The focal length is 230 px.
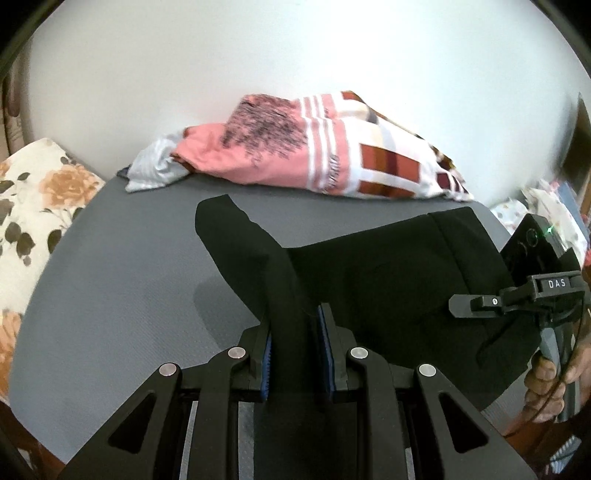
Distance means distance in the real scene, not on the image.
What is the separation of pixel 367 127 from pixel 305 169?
6.62 inches

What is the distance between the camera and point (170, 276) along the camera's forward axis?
0.868 ft

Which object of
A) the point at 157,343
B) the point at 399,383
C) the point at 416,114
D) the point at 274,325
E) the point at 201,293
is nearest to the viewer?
the point at 399,383

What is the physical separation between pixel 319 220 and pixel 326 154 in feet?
0.402

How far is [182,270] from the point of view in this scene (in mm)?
274

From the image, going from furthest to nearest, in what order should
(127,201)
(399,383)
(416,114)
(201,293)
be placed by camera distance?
1. (416,114)
2. (127,201)
3. (201,293)
4. (399,383)

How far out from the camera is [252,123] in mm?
384

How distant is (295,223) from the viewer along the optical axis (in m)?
0.373

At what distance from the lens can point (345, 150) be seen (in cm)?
38.7

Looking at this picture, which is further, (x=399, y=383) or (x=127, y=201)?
(x=127, y=201)

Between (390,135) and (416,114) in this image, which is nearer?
(390,135)

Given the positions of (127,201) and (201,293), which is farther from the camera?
(127,201)

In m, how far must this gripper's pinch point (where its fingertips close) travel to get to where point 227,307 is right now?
0.146

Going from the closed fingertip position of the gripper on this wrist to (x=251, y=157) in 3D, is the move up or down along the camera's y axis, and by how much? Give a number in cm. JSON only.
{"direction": "up", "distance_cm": 19.8}

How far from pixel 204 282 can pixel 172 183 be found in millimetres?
279

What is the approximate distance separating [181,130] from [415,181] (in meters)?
0.530

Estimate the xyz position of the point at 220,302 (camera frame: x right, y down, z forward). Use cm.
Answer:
(-8.8, 6.4, 25.2)

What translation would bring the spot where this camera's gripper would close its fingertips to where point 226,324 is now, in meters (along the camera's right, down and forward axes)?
(-0.077, 0.049, 0.103)

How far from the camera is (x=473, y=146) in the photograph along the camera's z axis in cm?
56.4

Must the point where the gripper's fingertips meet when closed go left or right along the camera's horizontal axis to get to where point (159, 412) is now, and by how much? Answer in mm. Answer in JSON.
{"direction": "left", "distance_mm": 40}

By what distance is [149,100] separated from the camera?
38.2 cm

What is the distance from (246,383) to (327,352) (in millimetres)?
33

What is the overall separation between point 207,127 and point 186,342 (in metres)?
0.420

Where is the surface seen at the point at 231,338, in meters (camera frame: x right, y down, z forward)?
(-0.068, 0.096, 0.223)

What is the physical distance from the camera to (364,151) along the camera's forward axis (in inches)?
15.45

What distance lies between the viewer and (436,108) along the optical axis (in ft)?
1.570

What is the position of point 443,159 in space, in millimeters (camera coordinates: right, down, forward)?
(480, -290, 580)
